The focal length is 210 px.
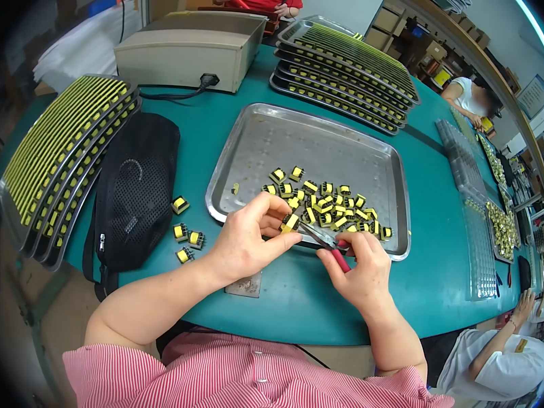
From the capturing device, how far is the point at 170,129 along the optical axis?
1.056 ft

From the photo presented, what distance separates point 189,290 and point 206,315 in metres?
0.084

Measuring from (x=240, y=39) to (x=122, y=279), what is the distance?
494 millimetres

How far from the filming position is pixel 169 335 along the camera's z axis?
40.2cm

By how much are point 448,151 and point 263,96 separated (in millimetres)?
674

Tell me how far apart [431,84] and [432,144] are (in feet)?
7.447

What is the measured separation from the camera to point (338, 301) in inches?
11.48

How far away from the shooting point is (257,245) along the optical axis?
0.213m

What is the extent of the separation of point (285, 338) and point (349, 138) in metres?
0.423

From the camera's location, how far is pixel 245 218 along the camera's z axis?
0.211 meters

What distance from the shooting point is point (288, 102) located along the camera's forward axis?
0.468m

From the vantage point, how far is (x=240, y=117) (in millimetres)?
382

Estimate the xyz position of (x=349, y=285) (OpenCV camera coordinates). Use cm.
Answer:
(9.3, 9.9, 22.7)

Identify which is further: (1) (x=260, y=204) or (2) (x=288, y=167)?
(2) (x=288, y=167)

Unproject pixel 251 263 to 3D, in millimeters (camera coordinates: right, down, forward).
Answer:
(-21, 60, 207)

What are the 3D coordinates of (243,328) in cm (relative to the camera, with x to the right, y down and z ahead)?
(-4.1, 17.3, 25.2)

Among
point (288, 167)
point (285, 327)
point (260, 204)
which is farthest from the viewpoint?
point (288, 167)

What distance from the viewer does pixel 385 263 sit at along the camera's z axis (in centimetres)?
22.3

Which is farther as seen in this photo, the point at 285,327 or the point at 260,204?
the point at 285,327

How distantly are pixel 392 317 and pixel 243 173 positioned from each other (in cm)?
32.9

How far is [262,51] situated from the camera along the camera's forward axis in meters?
0.560

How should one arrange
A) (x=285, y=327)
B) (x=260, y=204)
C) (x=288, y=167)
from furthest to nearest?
(x=288, y=167) → (x=285, y=327) → (x=260, y=204)
